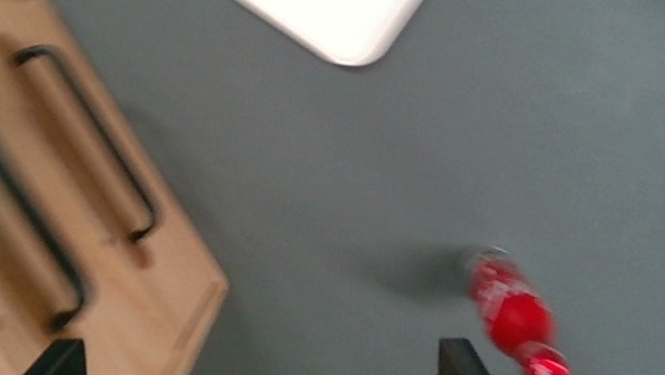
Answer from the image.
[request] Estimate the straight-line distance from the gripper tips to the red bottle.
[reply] About 37.5 cm straight-line.
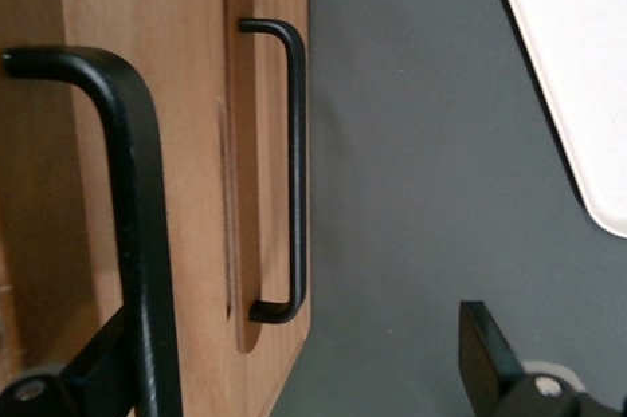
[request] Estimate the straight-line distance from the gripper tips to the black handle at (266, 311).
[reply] About 14.8 cm straight-line.
